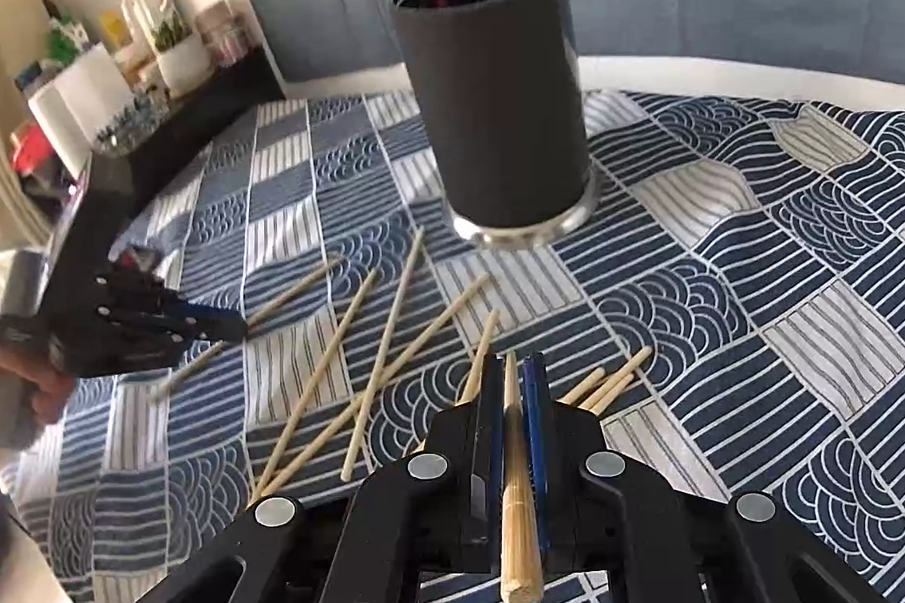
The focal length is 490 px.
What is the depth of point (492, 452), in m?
0.086
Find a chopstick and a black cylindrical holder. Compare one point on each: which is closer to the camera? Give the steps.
Chopstick: at (408, 269), depth ≈ 32.6 cm
Black cylindrical holder: at (488, 43), depth ≈ 23.8 cm
Comparison: 23.8 < 32.6
Closer: black cylindrical holder
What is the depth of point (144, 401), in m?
0.282
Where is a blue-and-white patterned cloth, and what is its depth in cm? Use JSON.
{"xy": [860, 298], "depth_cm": 23.7}
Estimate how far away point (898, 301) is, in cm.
22.8
